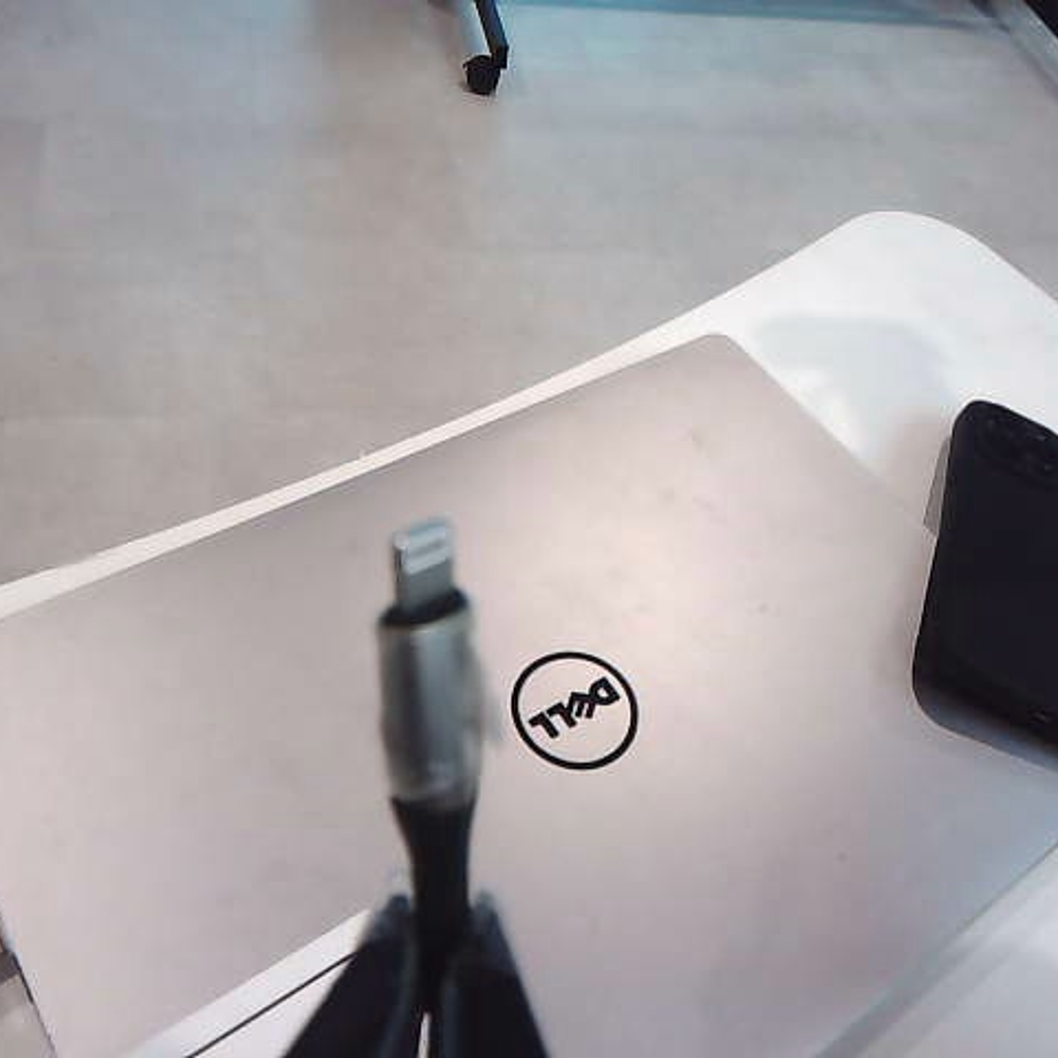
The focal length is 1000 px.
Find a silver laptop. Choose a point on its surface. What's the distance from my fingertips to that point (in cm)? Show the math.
Where the fingertips would meet: at (436, 932), depth ≈ 9.5 cm
Silver laptop: at (724, 849), depth ≈ 29.2 cm
Forward = object depth - fingertip depth = 29.2 - 9.5 = 19.7 cm
Right of the fingertips ≈ 6.4 cm
Down from the fingertips ≈ 5.5 cm
Straight-line distance = sqrt(forward^2 + right^2 + down^2) = sqrt(19.7^2 + 6.4^2 + 5.5^2) = 21.4 cm
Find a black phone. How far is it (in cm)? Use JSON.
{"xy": [1037, 611], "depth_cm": 35.5}
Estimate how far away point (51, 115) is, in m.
1.551
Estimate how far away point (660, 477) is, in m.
0.374
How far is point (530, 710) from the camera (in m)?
0.309
